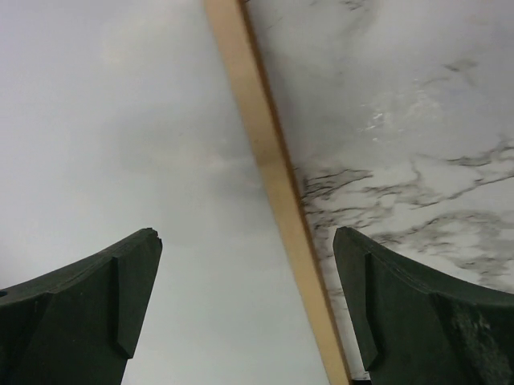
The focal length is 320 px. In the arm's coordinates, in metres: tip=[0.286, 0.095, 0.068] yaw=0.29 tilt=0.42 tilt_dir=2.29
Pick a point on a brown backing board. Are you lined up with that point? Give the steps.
Brown backing board: pixel (227, 15)
Spot straight below the gripper: (262, 190)
Gap right in the image ≈ -0.016 m
Gap up in the image ≈ 0.093 m
Image right, in the arm's axes = (cos(yaw), sin(yaw)) = (cos(0.29), sin(0.29)) = (0.958, 0.286)
Image up, in the arm's axes = (-sin(yaw), cos(yaw)) = (-0.286, 0.958)
Move = gap right × image right + gap up × image up = -0.016 × (0.958, 0.286) + 0.093 × (-0.286, 0.958) = (-0.042, 0.085) m
Target = tip + move = (0.286, 0.095) + (-0.042, 0.085) = (0.244, 0.180) m
Distance to move = √((-0.042)² + 0.085²) = 0.095 m
Lined up (within 0.02 m)? 0.095 ≥ 0.02, so no
